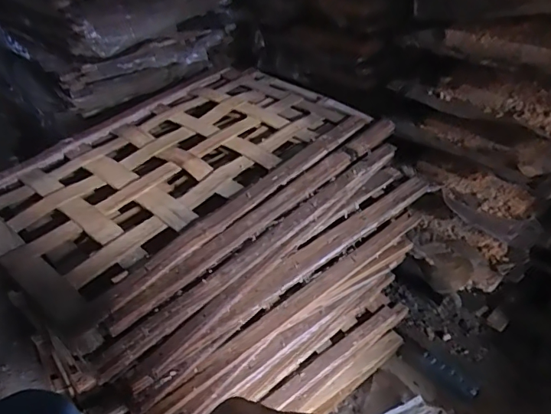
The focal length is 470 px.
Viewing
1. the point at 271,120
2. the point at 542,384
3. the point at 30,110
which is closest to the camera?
the point at 271,120

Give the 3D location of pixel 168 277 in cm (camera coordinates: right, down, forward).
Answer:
(-11.8, 7.8, 50.7)

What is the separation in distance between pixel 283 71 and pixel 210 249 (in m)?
0.614

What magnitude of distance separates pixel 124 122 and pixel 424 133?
1.765ft

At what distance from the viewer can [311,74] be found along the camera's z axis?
3.461 feet

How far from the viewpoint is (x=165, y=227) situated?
554mm

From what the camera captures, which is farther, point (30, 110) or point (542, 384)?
point (30, 110)

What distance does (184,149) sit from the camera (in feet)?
2.223

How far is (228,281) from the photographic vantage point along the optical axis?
20.98 inches

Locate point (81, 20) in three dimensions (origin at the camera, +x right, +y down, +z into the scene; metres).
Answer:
(-0.312, -0.300, 0.729)

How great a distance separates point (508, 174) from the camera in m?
0.833

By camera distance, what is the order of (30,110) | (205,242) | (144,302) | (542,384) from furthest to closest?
(30,110)
(542,384)
(205,242)
(144,302)

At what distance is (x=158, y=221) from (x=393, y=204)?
1.238 ft

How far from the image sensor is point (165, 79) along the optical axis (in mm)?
865

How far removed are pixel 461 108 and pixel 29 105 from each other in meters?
0.958

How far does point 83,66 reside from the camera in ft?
2.553

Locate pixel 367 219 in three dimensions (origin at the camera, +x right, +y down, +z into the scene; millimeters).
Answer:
(137, 19, 710)

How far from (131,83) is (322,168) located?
0.415 meters

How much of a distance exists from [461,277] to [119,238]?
717 millimetres

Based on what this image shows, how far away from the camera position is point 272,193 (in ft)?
1.997

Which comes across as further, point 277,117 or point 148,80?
point 148,80

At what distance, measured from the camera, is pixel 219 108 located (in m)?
0.761

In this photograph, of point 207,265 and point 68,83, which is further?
point 68,83
